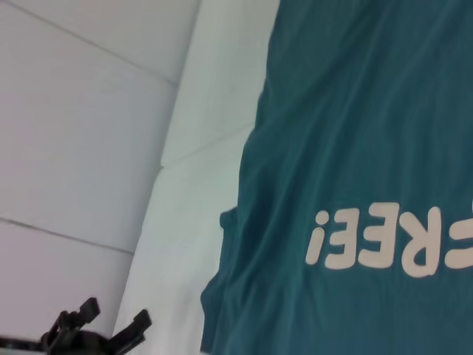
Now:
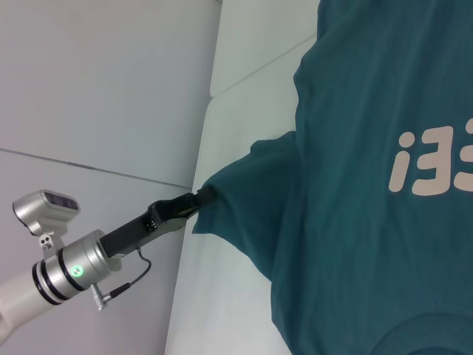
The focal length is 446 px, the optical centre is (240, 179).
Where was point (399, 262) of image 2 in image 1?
[310, 333]
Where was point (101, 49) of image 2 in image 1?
[58, 112]
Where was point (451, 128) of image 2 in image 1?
[357, 210]
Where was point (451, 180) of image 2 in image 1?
[356, 256]
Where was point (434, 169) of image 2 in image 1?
[343, 245]
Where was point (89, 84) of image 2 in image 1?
[41, 144]
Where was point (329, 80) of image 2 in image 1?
[264, 160]
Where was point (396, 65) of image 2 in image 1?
[318, 151]
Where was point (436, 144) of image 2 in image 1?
[345, 223]
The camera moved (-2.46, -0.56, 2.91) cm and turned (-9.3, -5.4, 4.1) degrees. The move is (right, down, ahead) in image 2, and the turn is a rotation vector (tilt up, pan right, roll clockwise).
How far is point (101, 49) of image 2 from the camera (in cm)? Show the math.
Same point in image 1: (58, 112)
Lens distortion: small
Without the rotation = (58, 112) rotated by (9.3, 5.4, -4.1) degrees = (93, 51)
Shift in x = 93 − 101 = -8 px, too small to triangulate
Depth ≈ 82.1 cm
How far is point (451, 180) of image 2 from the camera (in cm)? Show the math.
Same point in image 1: (356, 256)
Lens distortion: small
Without the rotation = (356, 256) rotated by (9.3, 5.4, -4.1) degrees = (403, 174)
Shift in x = 403 − 451 = -48 px
Pixels from centre = 403 − 240 = 163 px
Depth = (focal length × move right − pixels from centre × move ahead) / shift = (446 × (-2.46) − 163 × 2.91) / (-48) = (-1097.16 − 474.33) / (-48) = -1571.49 / (-48) = 32.7 cm
